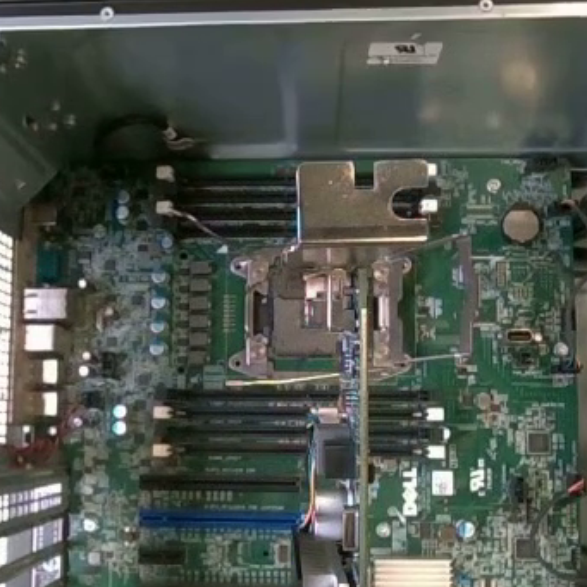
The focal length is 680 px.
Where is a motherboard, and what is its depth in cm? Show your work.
Pixel: (210, 319)
Endpoints: (62, 438), (576, 434)
Size in pixels = sqrt((576 - 62)**2 + (438 - 434)**2) = 514 px
Real size ~ 28.7 cm
Distance = focal length * real size / size in pixels = 680 * 28.7 / 514 = 38.0 cm
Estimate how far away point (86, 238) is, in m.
0.396
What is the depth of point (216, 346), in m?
0.385
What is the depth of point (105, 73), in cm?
29.4
